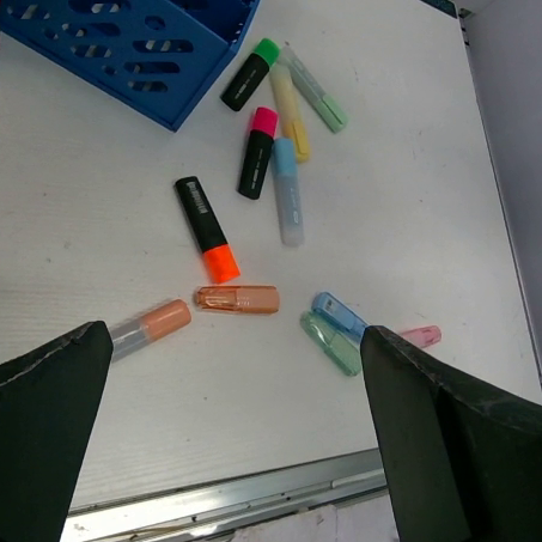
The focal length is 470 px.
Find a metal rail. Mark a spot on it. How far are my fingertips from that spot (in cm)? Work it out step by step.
Where the fingertips would meet: at (233, 335), depth ≈ 14.9 cm
Metal rail: at (224, 499), depth ≈ 40.5 cm
Ahead = object depth - fingertip depth = 40.5 - 14.9 = 25.6 cm
Right of the fingertips ≈ -1.8 cm
Down from the fingertips ≈ 17.2 cm
Total distance = sqrt(ahead^2 + right^2 + down^2) = sqrt(25.6^2 + (-1.8)^2 + 17.2^2) = 30.9 cm
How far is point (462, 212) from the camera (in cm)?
67.5
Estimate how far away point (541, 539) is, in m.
0.06
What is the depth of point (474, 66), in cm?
83.7
